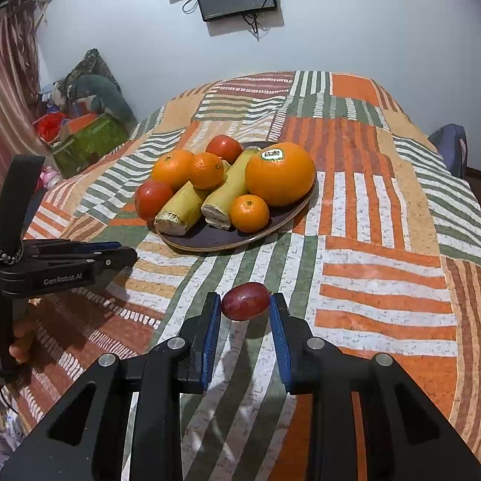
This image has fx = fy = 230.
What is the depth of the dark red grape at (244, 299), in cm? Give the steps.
Actual size ≈ 1.9 cm
Endpoints: (240, 285), (251, 319)
Size in pixels = √((251 − 240)² + (319 − 285)²) = 36 px
Depth = focal length × actual size / size in pixels = 230 × 1.9 / 36 = 12.1 cm
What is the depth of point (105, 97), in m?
1.11
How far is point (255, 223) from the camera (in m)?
0.19
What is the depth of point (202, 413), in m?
0.11
